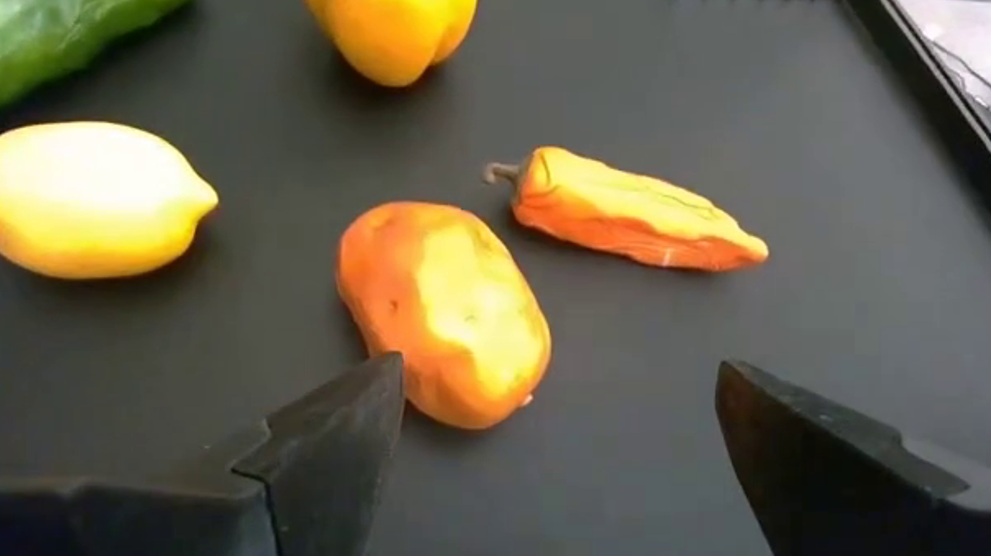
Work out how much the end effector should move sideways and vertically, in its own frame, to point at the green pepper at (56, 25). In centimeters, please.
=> left by 19.7 centimeters / up by 7.8 centimeters
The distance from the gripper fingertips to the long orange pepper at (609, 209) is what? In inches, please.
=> 5.5 inches
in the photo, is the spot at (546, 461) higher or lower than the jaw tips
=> lower
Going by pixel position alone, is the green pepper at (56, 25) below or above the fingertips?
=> above
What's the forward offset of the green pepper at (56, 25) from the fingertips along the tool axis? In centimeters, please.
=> 14.0 centimeters
